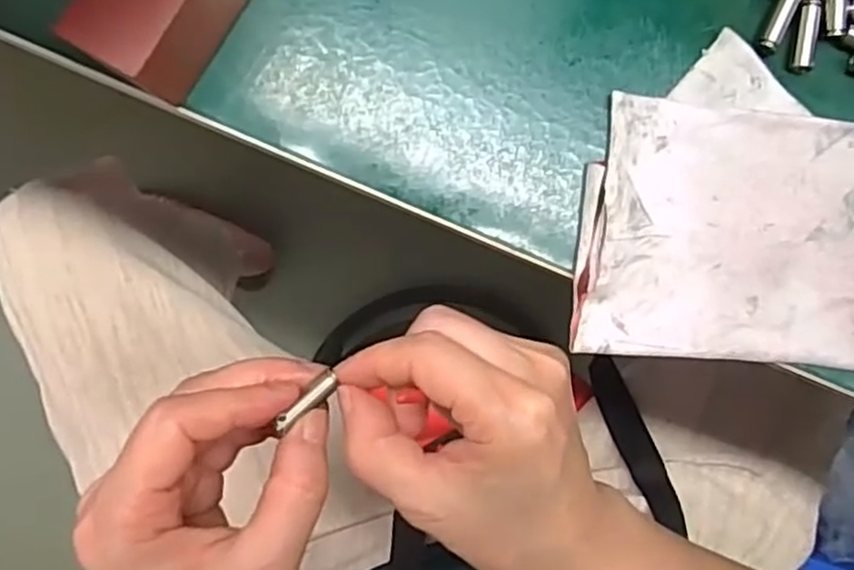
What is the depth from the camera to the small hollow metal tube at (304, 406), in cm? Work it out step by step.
Edges: (274, 436), (336, 375)
Real span across the line of sight ≈ 2.9 cm
Span in pixels = √((336 − 274)² + (436 − 375)²) = 87 px
Focal length ≈ 720 px
Distance from the camera = focal length × real span ÷ span in pixels = 720 × 2.9 ÷ 87 = 24.0 cm
